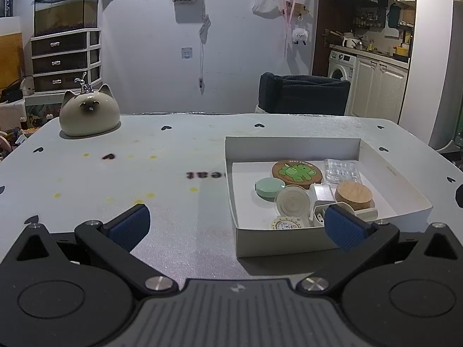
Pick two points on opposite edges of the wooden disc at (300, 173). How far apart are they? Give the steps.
Real size ≈ 9.8 cm
Opposite edges: (272, 167), (322, 179)
Apparent size = √((322 - 272)² + (179 - 167)²) = 51 px
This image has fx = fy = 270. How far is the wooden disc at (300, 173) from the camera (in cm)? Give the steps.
Depth = focal length × real size / apparent size = 270 × 9.8 / 51 = 51.9 cm
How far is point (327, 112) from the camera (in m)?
1.01
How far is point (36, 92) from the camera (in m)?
1.02
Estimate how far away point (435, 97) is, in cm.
151.6
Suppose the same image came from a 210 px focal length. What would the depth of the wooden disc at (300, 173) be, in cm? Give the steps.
Depth = focal length × real size / apparent size = 210 × 9.8 / 51 = 40.4 cm
